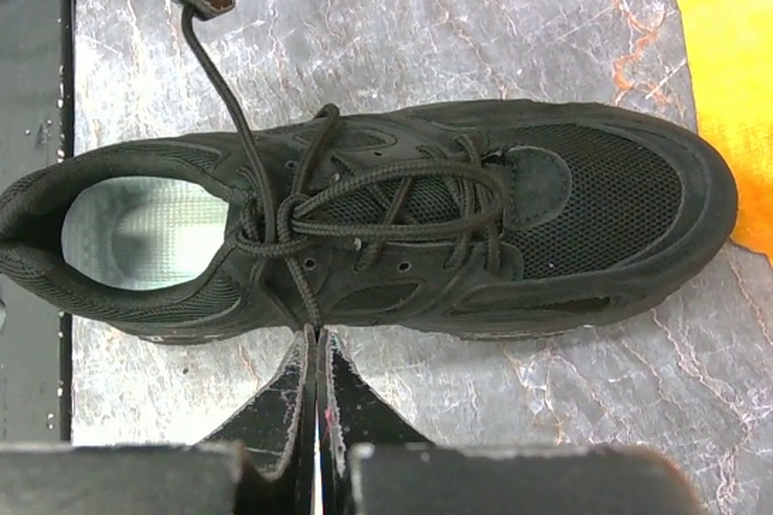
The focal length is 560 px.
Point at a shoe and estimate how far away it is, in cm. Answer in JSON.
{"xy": [474, 220], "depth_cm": 17.9}
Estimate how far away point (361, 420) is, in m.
0.09
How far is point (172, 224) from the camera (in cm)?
24.6
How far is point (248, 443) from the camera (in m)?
0.08
